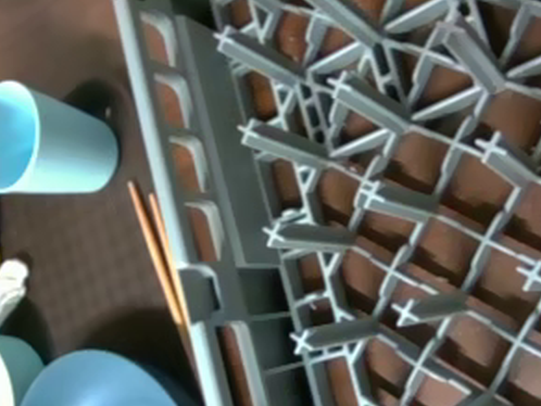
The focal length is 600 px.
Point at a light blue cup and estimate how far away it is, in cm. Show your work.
Location: (47, 151)
Opposite edges: (45, 95), (45, 193)
Size in pixels = 193 − 95 = 98 px
Physical size ≈ 6.8 cm
Depth = focal length × physical size / size in pixels = 600 × 6.8 / 98 = 41.6 cm
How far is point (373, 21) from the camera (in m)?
0.33
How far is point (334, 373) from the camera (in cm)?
36.9
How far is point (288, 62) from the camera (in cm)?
35.5
